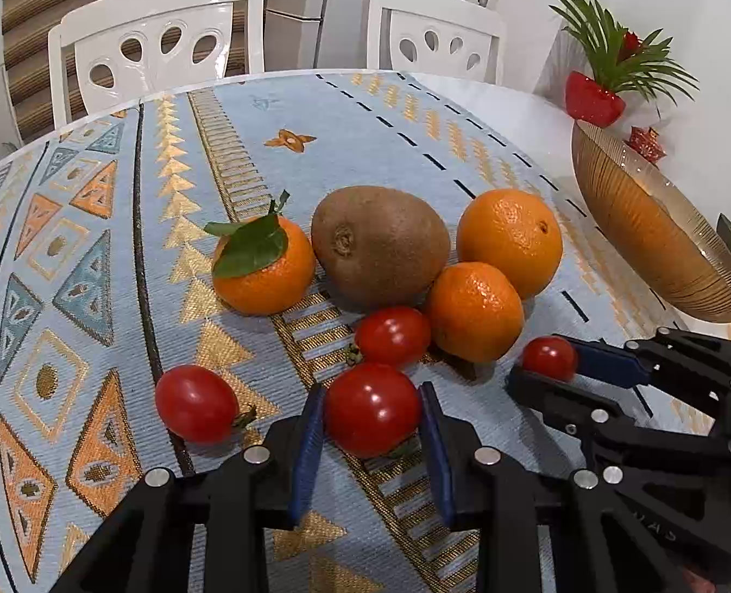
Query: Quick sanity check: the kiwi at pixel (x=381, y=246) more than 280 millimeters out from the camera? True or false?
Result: False.
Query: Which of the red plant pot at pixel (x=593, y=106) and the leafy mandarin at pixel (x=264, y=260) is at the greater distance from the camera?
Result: red plant pot
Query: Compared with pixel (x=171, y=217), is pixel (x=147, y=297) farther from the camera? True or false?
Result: False.
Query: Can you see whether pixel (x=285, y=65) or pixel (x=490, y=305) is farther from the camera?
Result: pixel (x=285, y=65)
